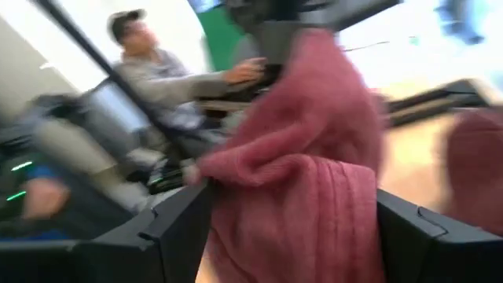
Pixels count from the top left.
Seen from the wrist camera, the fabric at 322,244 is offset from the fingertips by 0.4 in right.
